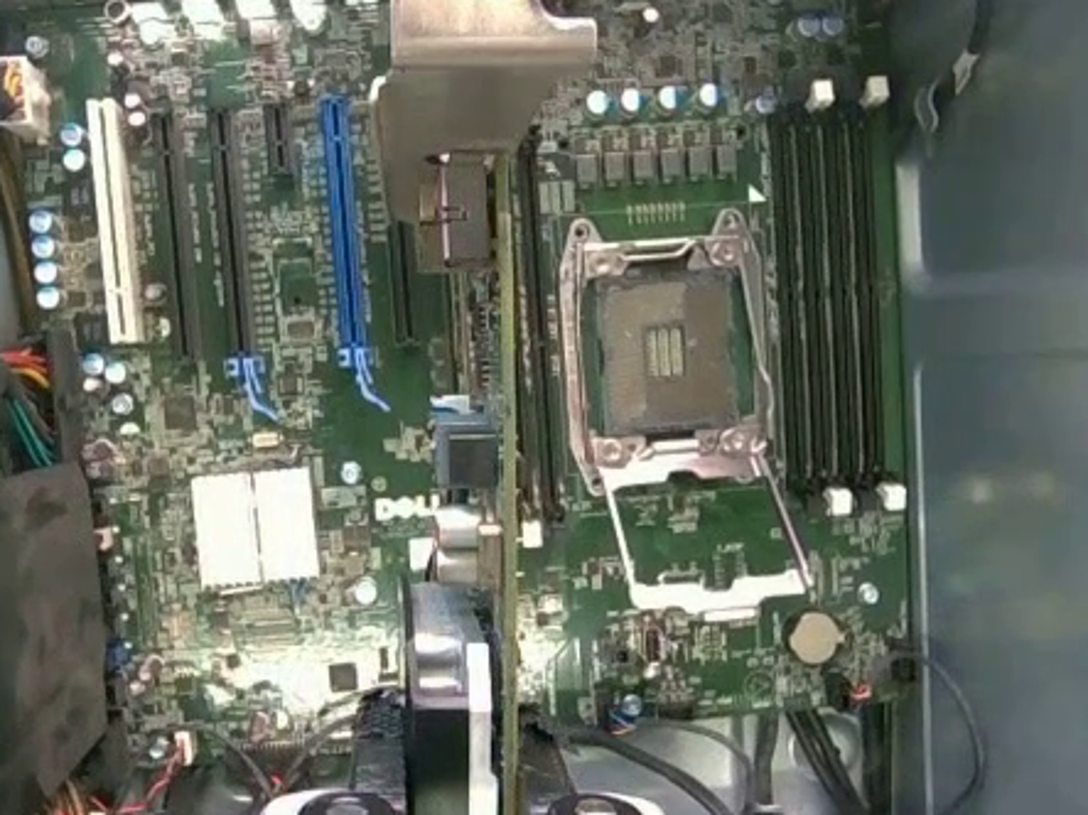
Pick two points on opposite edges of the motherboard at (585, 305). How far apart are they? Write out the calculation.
Physical size ~ 30.6 cm
Opposite edges: (77, 337), (895, 286)
Size in pixels = sqrt((895 - 77)**2 + (337 - 286)**2) = 820 px
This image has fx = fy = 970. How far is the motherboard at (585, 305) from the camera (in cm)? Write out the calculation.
Depth = focal length * physical size / size in pixels = 970 * 30.6 / 820 = 36.2 cm
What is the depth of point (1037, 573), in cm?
29.8
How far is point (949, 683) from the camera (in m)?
0.353
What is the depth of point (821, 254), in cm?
36.0
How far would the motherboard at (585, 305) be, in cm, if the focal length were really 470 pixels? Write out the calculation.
Depth = focal length * physical size / size in pixels = 470 * 30.6 / 820 = 17.5 cm
